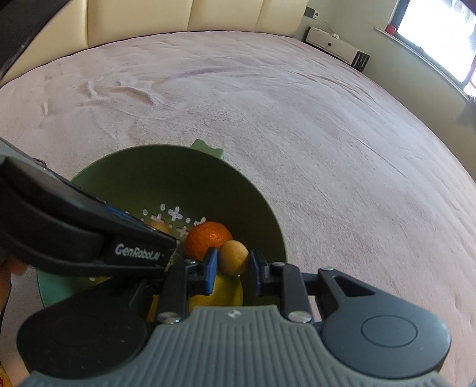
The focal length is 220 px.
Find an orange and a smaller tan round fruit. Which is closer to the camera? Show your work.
Orange: at (206, 239), depth ~ 19.4 cm
Smaller tan round fruit: at (233, 257), depth ~ 13.9 cm
Compare the depths: 13.9 < 19.4
Answer: smaller tan round fruit
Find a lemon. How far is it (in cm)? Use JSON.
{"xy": [220, 293], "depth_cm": 14.1}
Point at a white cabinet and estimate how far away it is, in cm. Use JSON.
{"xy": [333, 44], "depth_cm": 132.6}
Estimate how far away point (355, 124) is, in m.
0.523
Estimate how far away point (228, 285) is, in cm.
15.1
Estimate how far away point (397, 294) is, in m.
0.238
